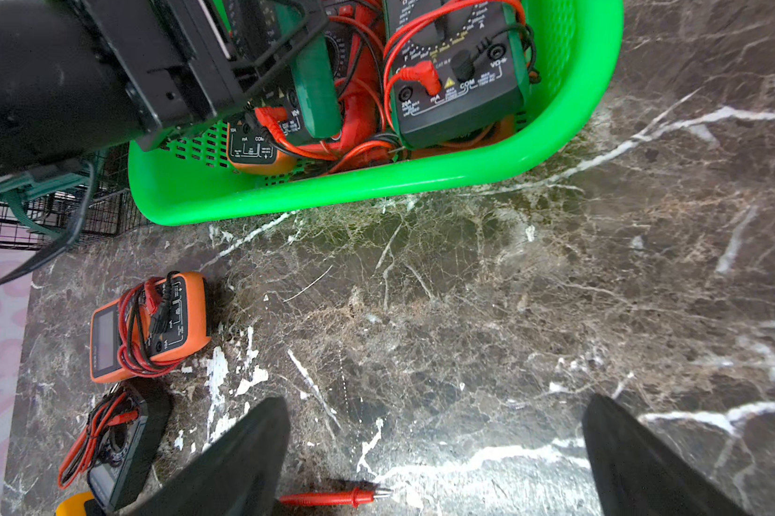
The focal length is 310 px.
Considering only the image's vertical axis, the way the green-black meter at [451, 53] lies from the red probe at [338, 496] is up.
the orange meter at [143, 324] is the destination; in depth from the camera, the bright green basket at [426, 173] goes farther
the red probe at [338, 496] is the destination; in depth from the camera, the bright green basket at [426, 173] goes farther
Relative to the green-black meter at [451, 53], the orange meter at [143, 324] in camera depth is farther.
direction to move the bright green basket at [426, 173] to reach the orange meter at [143, 324], left or right: left
In the frame, the orange meter at [143, 324] relative to the green-black meter at [451, 53] is on the left.
